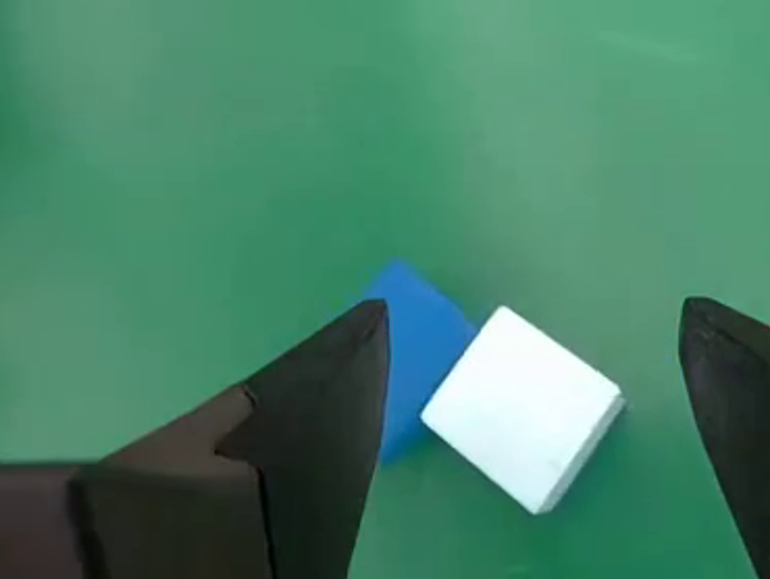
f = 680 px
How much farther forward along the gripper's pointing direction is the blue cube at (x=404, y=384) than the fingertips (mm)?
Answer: 33
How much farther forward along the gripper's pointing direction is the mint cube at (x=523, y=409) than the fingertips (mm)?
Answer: 16
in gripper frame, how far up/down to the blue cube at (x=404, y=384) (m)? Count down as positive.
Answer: 0.034
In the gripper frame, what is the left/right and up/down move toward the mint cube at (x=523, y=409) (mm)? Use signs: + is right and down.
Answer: 1, 28
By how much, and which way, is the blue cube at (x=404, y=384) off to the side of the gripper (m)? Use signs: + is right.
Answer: -0.025
